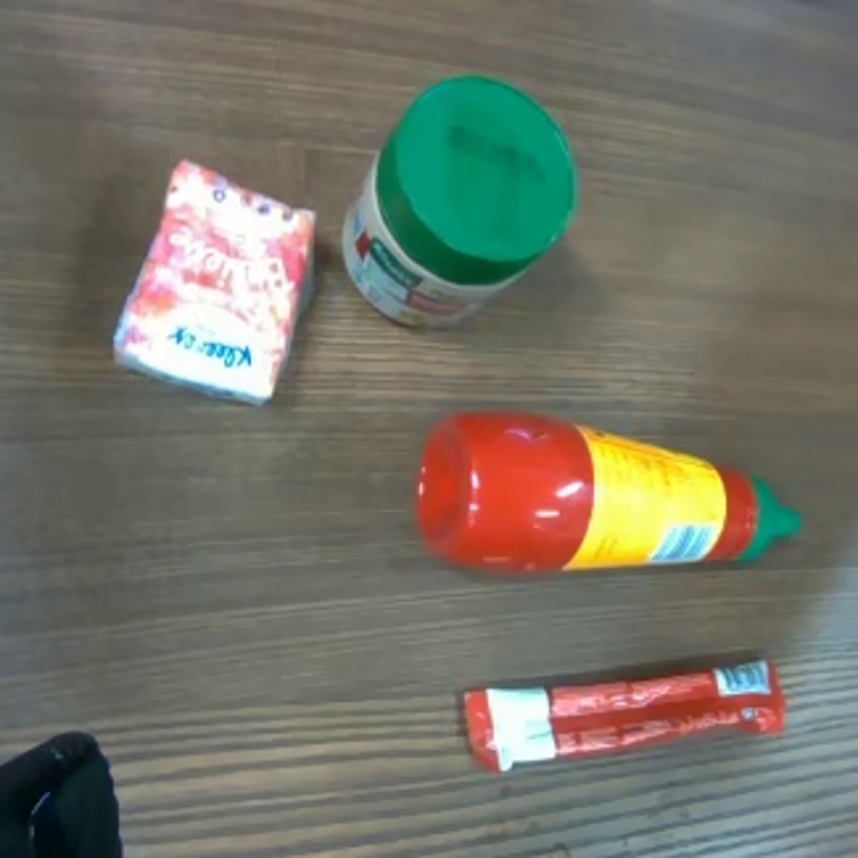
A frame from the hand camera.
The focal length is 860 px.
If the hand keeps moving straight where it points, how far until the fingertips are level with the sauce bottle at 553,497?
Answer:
20 centimeters
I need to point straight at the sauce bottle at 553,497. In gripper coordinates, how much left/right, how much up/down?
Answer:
1 centimeter to the right and 7 centimeters down
